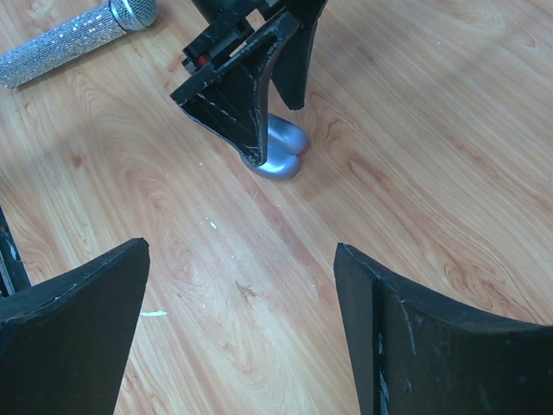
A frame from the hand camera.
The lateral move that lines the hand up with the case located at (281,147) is 30 millimeters to the right.
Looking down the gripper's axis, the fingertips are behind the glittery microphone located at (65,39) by 366 millimeters.
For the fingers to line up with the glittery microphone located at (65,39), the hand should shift 230 millimeters to the left.
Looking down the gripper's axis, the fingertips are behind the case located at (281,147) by 179 millimeters.
